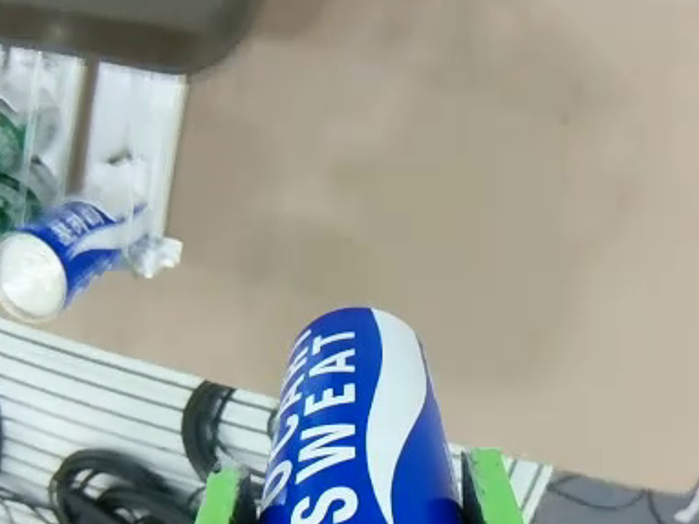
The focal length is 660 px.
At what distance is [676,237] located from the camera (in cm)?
44.5

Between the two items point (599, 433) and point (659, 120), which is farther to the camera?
point (599, 433)

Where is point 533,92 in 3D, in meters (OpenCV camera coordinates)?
(0.121, -0.115, 0.425)

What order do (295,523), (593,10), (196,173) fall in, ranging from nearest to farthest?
1. (295,523)
2. (593,10)
3. (196,173)

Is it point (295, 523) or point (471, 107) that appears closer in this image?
point (295, 523)

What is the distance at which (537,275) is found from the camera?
465 millimetres

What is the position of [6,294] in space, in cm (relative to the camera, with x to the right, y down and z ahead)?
(-19.9, 1.5, 35.2)

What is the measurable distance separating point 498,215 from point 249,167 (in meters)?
0.18

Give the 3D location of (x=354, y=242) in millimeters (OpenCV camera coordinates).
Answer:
(3, -14, 471)

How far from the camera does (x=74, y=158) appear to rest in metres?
0.47

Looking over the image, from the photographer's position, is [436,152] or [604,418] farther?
[604,418]

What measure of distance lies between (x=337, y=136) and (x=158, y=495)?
0.49m

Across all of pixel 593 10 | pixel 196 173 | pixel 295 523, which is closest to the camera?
pixel 295 523

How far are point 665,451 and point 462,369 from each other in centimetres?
19.6

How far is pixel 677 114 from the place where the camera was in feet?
1.37

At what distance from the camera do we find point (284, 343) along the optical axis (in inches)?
19.74

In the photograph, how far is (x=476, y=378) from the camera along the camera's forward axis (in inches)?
19.48

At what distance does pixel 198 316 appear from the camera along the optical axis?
1.647 feet

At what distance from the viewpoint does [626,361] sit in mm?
479

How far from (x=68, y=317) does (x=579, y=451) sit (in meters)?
0.43

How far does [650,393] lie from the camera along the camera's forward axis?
0.49 metres

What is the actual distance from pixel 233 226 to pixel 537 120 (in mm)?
224

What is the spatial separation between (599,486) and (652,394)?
4.030 ft
